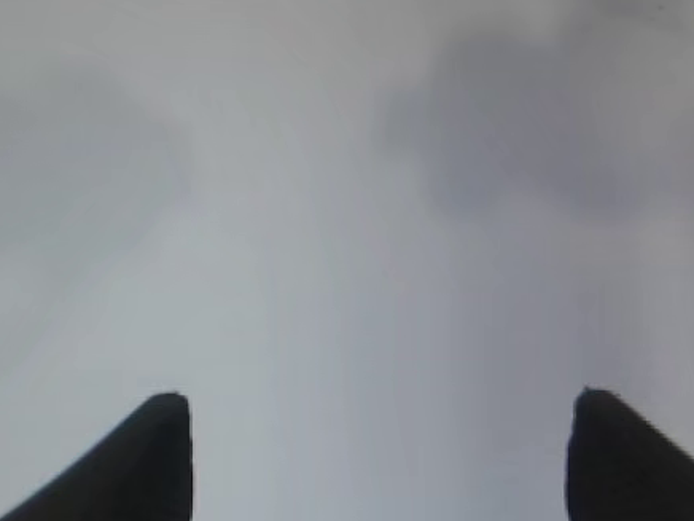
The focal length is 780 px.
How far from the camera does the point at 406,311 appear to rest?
0.285 meters

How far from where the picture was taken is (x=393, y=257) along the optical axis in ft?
0.935

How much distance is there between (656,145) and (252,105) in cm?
15.1

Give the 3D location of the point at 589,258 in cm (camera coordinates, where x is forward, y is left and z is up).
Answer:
(28.8, -9.0, 0.1)

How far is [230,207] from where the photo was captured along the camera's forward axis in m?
0.283

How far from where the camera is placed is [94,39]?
0.282 m

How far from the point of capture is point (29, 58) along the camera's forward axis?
280mm

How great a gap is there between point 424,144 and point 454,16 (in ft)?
0.160

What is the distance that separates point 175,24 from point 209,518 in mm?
176

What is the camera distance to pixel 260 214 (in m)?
0.283

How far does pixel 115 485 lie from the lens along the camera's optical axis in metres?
0.091

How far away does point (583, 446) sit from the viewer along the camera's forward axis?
0.111 metres

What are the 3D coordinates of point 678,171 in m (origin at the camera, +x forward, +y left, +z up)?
(0.290, -0.124, 0.033)

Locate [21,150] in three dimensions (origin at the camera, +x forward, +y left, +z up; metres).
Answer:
(0.280, 0.115, 0.039)

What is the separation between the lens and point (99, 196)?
28.1 cm

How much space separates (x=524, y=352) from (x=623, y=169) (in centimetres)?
7.7

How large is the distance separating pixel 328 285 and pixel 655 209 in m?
0.125

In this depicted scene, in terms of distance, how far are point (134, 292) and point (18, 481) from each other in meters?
0.076
